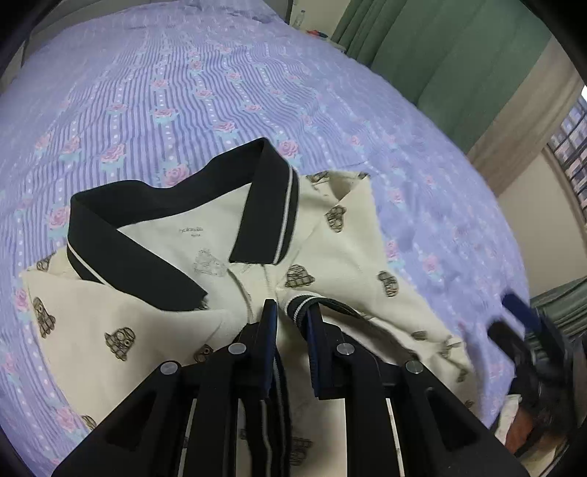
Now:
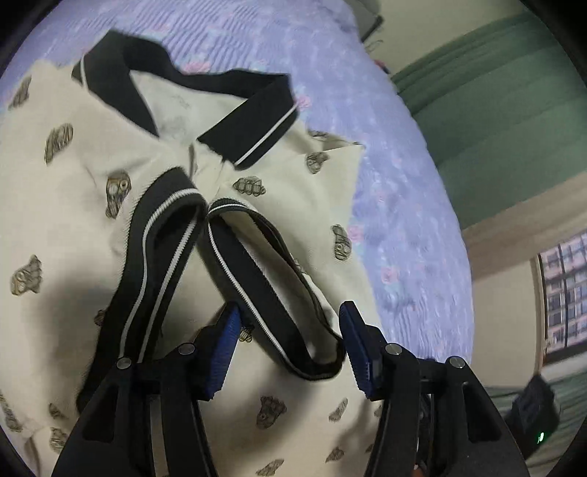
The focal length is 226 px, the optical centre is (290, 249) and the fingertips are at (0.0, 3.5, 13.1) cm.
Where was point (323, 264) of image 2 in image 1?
[382, 305]
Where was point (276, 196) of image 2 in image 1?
[326, 277]
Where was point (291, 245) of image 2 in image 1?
[355, 306]
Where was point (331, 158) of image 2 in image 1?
[348, 208]
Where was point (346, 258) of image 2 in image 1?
[397, 292]
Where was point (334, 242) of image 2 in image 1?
[384, 286]
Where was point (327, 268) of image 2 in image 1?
[386, 306]
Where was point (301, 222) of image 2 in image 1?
[354, 287]
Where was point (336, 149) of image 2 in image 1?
[348, 194]
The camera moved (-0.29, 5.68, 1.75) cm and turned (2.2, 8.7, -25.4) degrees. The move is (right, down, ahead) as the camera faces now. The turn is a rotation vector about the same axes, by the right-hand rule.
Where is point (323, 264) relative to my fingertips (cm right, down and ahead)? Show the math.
In image 1: (382, 305)
Lens distortion: too large to triangulate
Depth: about 13.5 cm
Right of the camera = (x - centre x) * depth / focal length = (323 - 290) * 13.5 / 226 = 2.0 cm
Down from the camera = (y - centre y) * depth / focal length = (264 - 249) * 13.5 / 226 = 0.9 cm
Offset = (right, down, depth) - fingertips = (2.0, 0.9, 13.5) - (0.0, 3.5, 13.1) = (2.0, -2.6, 0.4) cm
Would closing now pinch that exact spot? no
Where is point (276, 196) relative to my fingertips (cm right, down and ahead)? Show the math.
In image 1: (326, 277)
Lens distortion: small
With the camera's turn undone = (326, 277) rotated by (-2.2, -8.7, 25.4) degrees = (275, 291)
Parallax in y = 291 - 196 = 95 px
Pixels from centre = 291 - 249 = 42 px
Depth = (focal length * move down - pixels from centre * move ahead) / parallax = (226 * 5.68 - 42 * 1.75) / 95 = (1283.68 - 73.5) / 95 = 1210.18 / 95 = 12.7 cm
Right of the camera = (x - centre x) * depth / focal length = (276 - 290) * 12.7 / 226 = -0.8 cm
Down from the camera = (y - centre y) * depth / focal length = (196 - 249) * 12.7 / 226 = -3.0 cm
Offset = (right, down, depth) - fingertips = (-0.8, -3.0, 12.7) - (0.0, 3.5, 13.1) = (-0.8, -6.5, -0.4) cm
Would closing now pinch that exact spot? no
